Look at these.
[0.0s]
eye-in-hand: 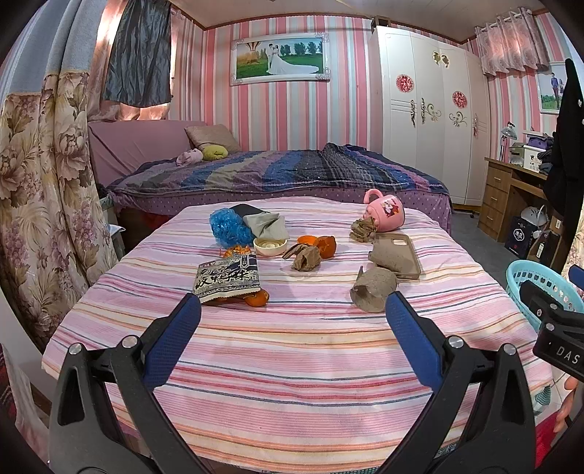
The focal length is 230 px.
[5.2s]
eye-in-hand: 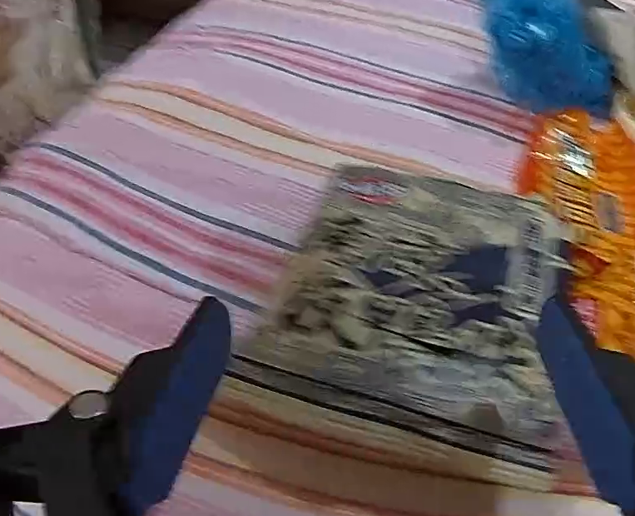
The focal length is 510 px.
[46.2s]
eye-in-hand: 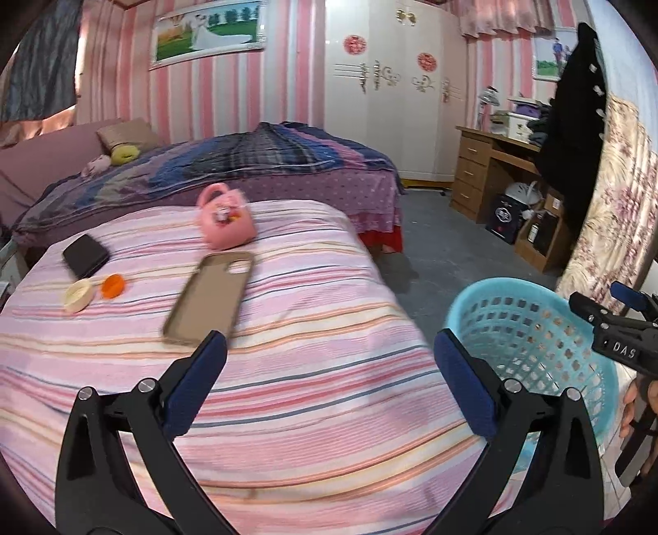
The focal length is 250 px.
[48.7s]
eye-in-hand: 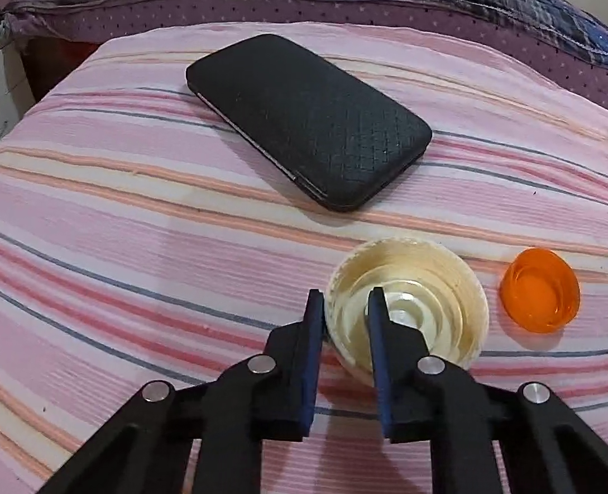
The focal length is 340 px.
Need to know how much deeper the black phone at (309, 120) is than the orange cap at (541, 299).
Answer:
4.6cm
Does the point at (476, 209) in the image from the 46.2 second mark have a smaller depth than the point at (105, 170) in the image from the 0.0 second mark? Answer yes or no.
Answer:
no
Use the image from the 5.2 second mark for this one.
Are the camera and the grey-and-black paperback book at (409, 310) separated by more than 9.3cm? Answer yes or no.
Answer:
yes
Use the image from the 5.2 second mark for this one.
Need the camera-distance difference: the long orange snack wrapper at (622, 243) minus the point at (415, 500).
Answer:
2.9cm
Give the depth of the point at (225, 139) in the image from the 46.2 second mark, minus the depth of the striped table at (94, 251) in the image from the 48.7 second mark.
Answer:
155.1cm
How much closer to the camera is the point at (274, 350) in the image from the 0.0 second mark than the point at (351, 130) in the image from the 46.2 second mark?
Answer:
185.9cm
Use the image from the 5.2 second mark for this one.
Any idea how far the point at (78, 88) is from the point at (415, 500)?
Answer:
46.5cm
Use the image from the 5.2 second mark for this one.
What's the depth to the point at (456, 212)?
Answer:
16.8cm
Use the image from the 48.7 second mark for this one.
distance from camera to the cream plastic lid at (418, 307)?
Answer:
12.3cm
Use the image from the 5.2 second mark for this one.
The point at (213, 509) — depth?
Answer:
13.5cm
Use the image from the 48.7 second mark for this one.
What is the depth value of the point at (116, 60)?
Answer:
24.1cm
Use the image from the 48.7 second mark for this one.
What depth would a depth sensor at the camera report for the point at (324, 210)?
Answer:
16.0cm
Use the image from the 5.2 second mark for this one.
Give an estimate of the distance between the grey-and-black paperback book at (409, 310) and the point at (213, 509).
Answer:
8.2cm
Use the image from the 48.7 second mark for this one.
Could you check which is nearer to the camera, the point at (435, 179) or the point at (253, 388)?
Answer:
the point at (253, 388)
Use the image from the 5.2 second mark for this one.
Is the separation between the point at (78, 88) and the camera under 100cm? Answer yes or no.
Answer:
yes
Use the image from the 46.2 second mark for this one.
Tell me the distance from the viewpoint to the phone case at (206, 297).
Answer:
25.2cm
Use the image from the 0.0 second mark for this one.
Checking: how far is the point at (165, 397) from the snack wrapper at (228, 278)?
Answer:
16.7cm
